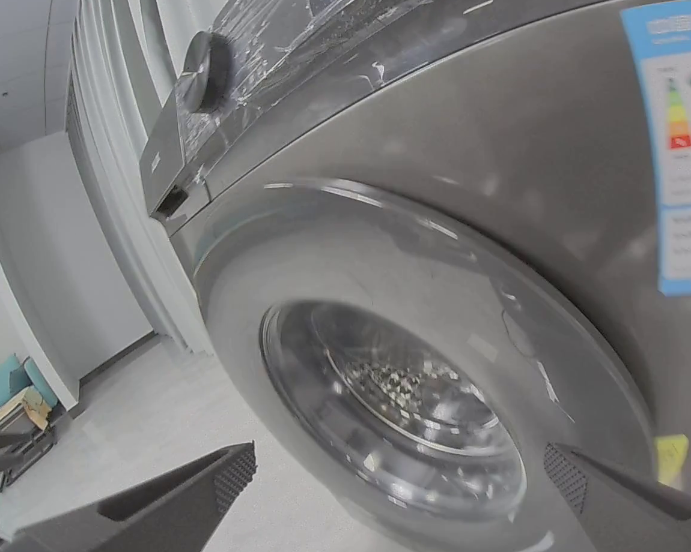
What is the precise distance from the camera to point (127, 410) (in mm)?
1885

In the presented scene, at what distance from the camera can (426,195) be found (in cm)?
14.9

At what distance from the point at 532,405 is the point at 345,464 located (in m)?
0.318

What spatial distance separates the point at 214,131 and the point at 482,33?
0.203 m

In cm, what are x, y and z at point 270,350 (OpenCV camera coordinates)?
(-8.8, 8.6, 35.7)

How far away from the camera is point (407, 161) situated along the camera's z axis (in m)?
0.147

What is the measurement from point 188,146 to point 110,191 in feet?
6.572

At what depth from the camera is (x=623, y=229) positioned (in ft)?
0.306

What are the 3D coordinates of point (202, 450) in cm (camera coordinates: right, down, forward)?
(-62.3, 72.1, 116.4)

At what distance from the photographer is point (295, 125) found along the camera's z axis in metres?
0.178

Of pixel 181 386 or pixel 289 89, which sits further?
pixel 181 386

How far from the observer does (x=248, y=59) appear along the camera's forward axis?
176 mm

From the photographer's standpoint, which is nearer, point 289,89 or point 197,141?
point 289,89

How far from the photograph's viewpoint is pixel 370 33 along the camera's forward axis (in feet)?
0.397

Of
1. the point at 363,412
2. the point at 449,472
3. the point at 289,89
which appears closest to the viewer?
the point at 289,89

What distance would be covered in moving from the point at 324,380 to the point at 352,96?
1.145ft

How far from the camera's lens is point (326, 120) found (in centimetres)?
16.3
